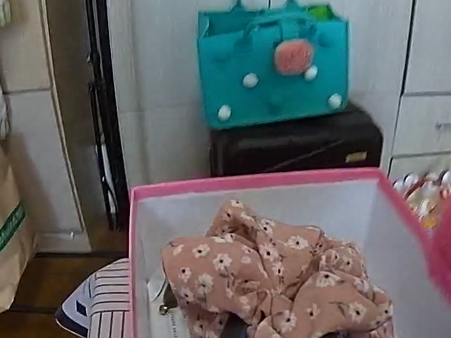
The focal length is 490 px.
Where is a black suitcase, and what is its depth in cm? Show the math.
Location: (295, 145)
Edges: (209, 145), (382, 134)
Apparent size = √((382 − 209)² + (145 − 134)²) = 173 px
Physical size ≈ 35.9 cm
Distance = focal length × physical size / apparent size = 490 × 35.9 / 173 = 101.7 cm
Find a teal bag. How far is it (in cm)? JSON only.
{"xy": [272, 69], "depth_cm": 89.4}
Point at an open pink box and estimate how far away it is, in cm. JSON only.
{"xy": [259, 184], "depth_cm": 37.7}
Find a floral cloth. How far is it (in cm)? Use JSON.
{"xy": [272, 279], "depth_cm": 14.7}
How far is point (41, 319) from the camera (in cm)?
115.6
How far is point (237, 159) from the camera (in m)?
0.940
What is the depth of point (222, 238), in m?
0.158
